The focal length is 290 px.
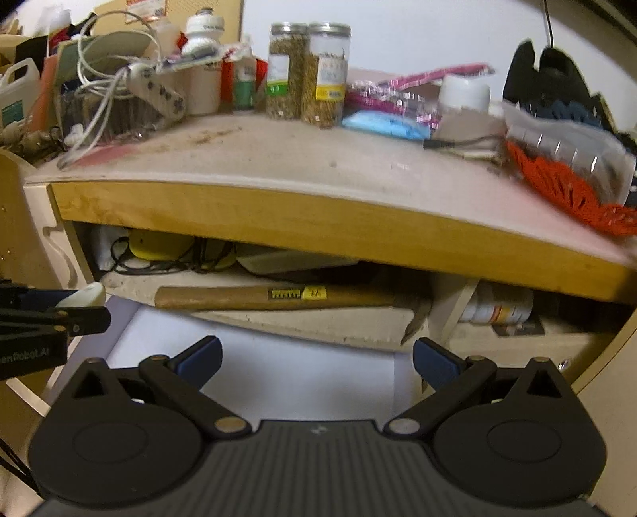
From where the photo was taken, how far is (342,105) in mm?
369

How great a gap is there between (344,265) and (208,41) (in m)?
0.418

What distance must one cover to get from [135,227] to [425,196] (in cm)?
25.5

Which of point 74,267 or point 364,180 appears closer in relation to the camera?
point 364,180

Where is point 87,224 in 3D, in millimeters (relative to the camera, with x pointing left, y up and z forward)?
(319, 62, 321)

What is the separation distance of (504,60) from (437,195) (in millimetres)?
488

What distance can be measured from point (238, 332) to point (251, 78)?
1.286 feet

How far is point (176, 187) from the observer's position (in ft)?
0.687

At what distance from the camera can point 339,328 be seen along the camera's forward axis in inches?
12.72

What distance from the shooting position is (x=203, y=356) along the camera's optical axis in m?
0.112

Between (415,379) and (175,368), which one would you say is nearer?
(175,368)

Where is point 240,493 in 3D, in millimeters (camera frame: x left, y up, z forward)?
(12, -36, 36)

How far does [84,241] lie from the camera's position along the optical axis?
0.316 meters

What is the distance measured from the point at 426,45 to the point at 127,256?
0.634 metres

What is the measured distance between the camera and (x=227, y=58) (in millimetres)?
311

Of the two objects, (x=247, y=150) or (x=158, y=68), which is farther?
(x=158, y=68)

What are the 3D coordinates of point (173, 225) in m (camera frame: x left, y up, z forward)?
(0.123, 0.037, 0.234)

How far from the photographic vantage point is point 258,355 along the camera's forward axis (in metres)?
0.384

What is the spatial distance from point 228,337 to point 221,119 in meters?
0.317

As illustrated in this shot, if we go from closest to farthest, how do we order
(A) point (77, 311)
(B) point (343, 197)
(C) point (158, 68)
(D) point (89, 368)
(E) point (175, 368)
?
(D) point (89, 368)
(E) point (175, 368)
(A) point (77, 311)
(B) point (343, 197)
(C) point (158, 68)

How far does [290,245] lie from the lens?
0.231 meters

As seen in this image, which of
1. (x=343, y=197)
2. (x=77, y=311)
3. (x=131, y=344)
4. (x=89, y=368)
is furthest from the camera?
(x=131, y=344)

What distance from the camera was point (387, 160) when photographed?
265 millimetres
